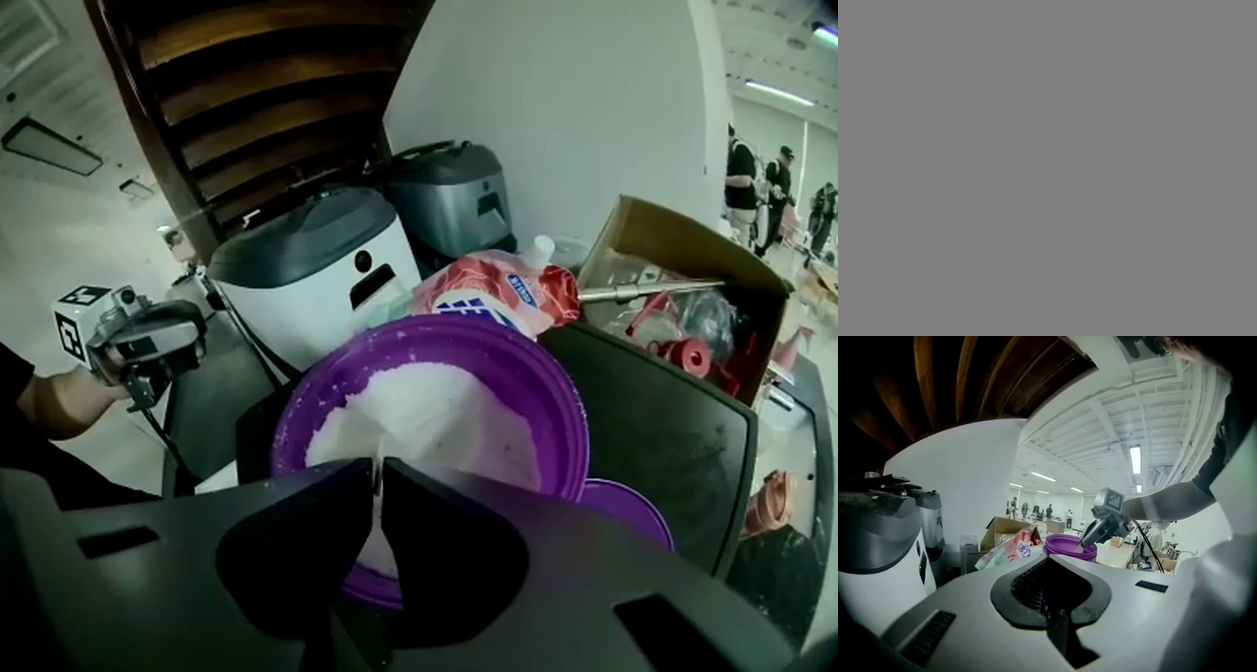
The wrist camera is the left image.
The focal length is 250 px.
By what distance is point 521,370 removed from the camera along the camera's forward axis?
0.158m

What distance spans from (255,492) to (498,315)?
26.7cm

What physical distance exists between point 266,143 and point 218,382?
73.65 inches

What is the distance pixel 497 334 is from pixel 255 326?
24.58 inches

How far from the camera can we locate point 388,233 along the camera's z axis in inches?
24.55

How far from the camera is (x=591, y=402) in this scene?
28.2cm

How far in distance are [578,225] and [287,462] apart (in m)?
1.327

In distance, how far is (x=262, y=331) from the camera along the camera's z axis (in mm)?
560

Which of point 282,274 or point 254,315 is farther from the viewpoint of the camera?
point 254,315

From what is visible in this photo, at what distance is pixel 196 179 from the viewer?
852 millimetres

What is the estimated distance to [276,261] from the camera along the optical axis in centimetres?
44.4

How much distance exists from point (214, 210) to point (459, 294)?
5.689 feet

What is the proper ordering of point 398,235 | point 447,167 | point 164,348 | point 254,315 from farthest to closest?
point 447,167, point 398,235, point 254,315, point 164,348

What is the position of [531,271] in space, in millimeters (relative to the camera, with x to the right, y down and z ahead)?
(109, -62, 230)

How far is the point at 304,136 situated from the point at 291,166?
21.4 cm

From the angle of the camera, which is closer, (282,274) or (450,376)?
(450,376)

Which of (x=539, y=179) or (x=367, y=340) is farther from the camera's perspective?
(x=539, y=179)

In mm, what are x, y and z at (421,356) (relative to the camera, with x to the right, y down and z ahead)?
(2, 17, 203)

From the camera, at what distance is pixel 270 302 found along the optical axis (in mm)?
476

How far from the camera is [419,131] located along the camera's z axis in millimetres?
1276

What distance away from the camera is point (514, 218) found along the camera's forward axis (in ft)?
3.867

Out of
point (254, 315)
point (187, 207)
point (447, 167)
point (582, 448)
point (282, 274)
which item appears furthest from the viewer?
point (187, 207)

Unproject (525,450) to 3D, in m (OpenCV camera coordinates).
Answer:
(0.076, 0.080, 0.162)
